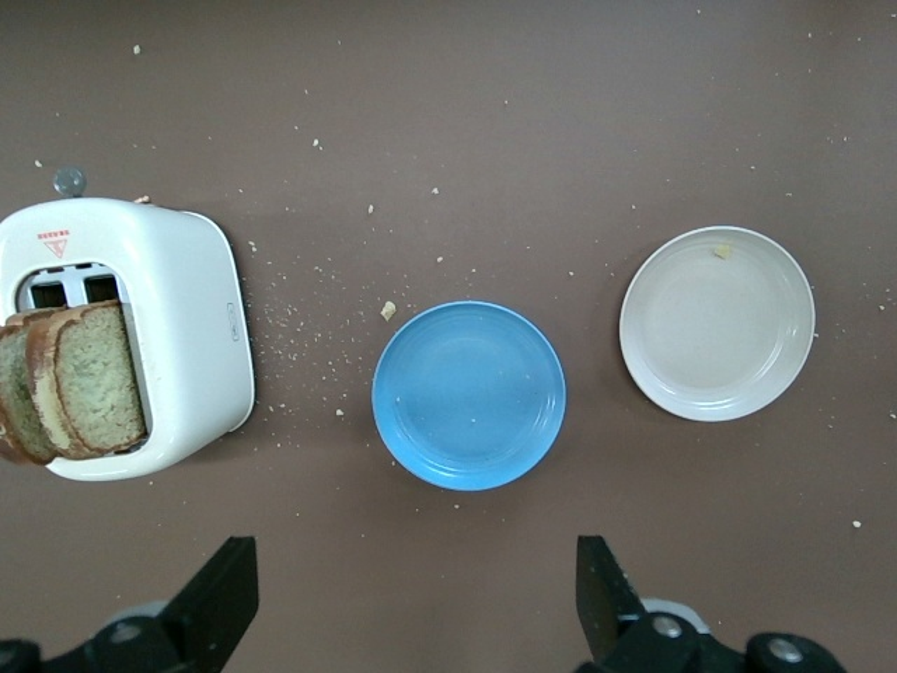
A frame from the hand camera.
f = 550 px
Estimate the distance from the fingertips to the blue plate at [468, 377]. [centimetres] No need to be exact.
41 cm.
How far ahead of your fingertips is the white toaster, counting only the way the gripper faces in centimetres? No need to be exact.
25 cm.
Tool frame: the white toaster's up/down offset from the tool axis in centimetres? No need to be exact.
11 cm up.
Is the white toaster to your left, gripper-wise? Yes or no?
Yes.
